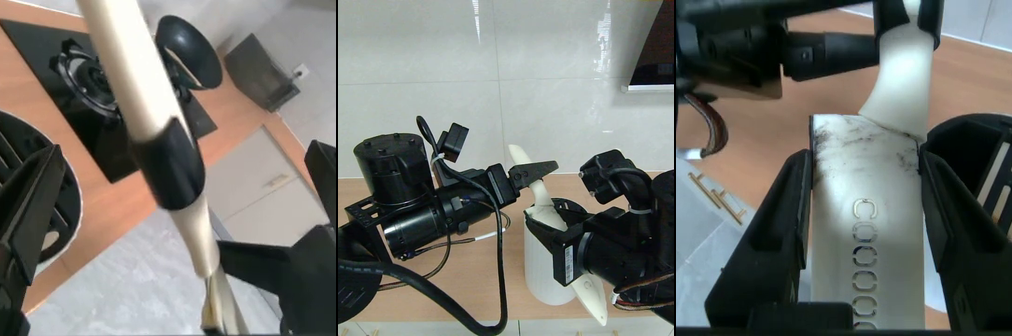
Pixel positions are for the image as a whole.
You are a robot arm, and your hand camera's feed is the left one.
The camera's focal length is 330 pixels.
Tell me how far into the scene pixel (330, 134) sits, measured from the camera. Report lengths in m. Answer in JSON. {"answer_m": 1.64}
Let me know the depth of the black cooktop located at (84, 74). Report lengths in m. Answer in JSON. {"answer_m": 0.72}
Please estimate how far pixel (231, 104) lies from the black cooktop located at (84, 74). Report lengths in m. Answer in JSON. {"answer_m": 0.84}
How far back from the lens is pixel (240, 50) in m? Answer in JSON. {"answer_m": 1.61}
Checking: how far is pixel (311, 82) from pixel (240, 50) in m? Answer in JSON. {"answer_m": 0.39}
